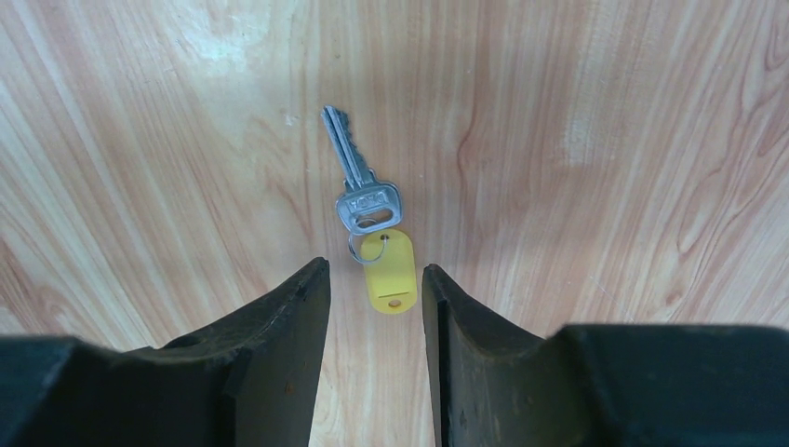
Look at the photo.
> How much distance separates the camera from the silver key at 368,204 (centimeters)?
15.7 centimetres
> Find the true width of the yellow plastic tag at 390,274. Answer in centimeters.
2.2 centimetres
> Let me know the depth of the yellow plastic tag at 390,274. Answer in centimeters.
17.6 centimetres
